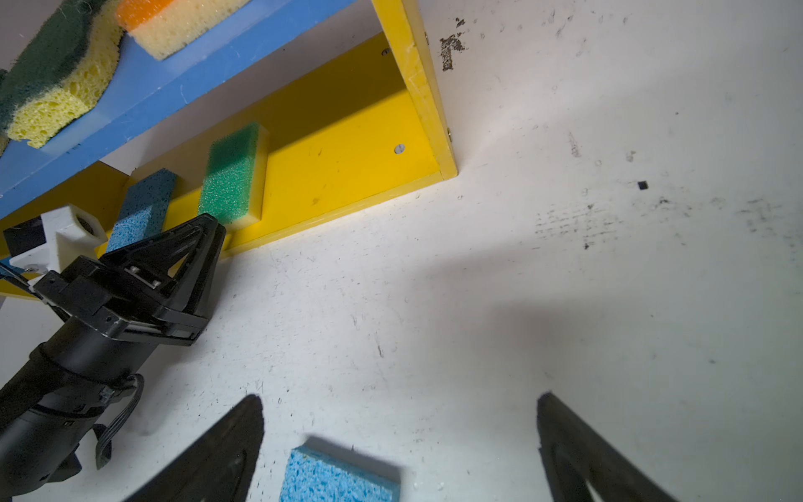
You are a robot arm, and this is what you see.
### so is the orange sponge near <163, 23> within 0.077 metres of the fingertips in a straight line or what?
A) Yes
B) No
B

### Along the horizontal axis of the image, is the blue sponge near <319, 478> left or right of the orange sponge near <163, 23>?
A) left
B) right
B

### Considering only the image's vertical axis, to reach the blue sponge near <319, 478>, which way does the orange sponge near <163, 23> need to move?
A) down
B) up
A

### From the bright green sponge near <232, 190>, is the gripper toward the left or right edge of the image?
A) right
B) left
A

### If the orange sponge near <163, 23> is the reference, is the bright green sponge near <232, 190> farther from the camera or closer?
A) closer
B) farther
B

